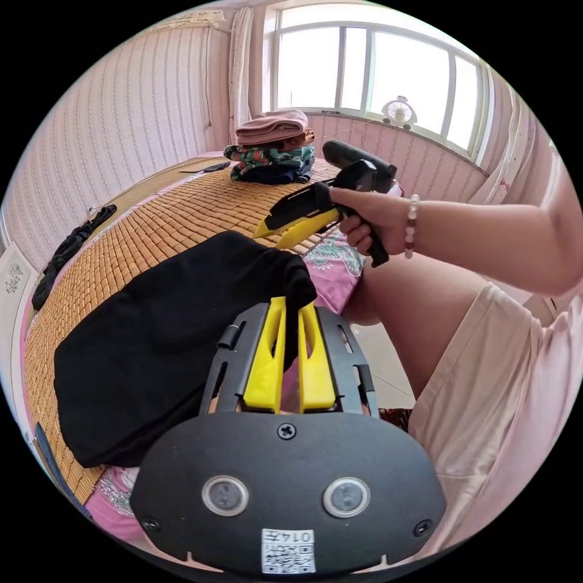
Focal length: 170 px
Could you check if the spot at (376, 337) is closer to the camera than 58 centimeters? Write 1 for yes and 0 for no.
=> 0
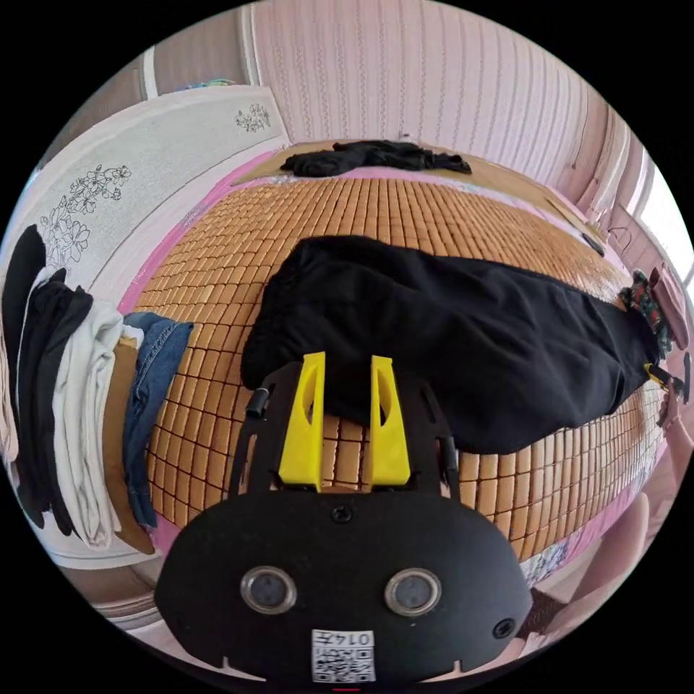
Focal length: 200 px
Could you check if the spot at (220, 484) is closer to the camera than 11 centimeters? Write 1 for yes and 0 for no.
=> 0
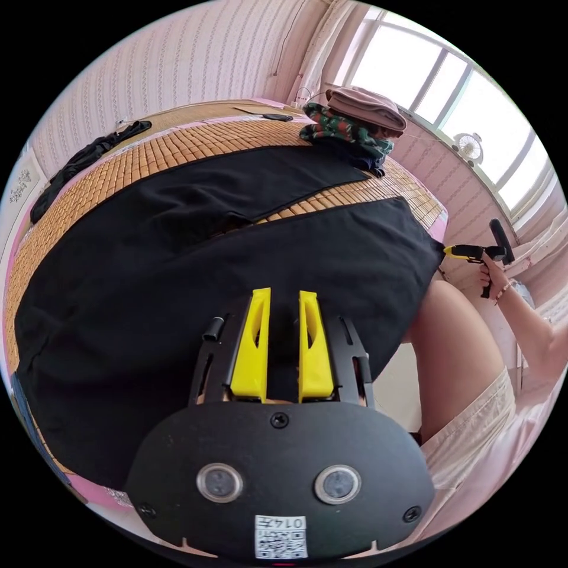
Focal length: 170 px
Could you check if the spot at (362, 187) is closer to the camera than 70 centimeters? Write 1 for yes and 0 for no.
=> 1
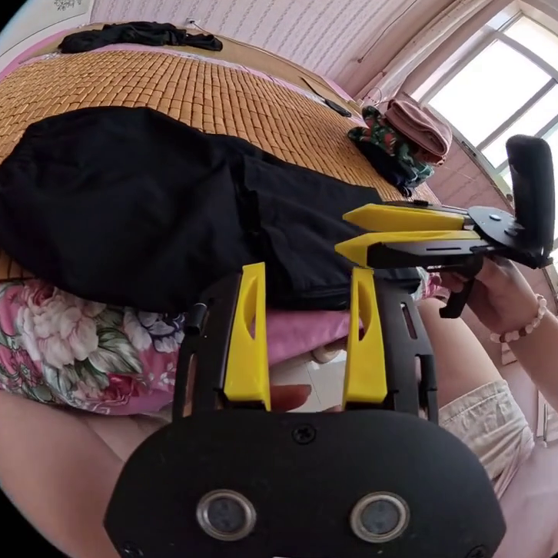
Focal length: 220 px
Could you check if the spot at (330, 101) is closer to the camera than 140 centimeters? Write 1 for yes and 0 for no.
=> 1
